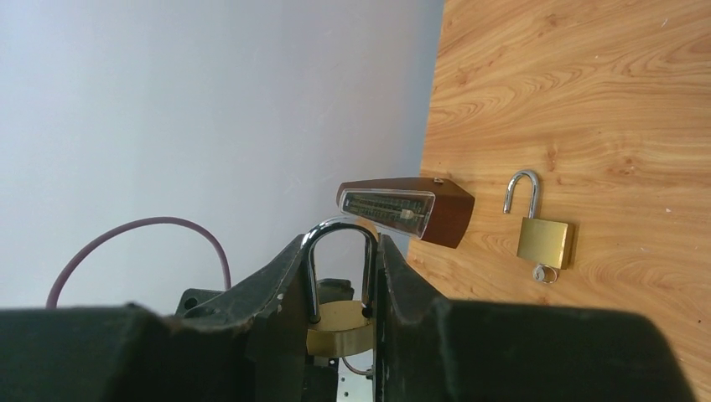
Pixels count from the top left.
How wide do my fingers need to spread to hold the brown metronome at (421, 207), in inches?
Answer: 3.7 in
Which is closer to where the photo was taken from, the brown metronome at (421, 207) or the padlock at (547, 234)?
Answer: The padlock
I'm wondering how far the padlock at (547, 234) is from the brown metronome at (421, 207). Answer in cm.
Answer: 18.9 cm
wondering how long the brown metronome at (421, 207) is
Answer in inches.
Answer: 7.6 in
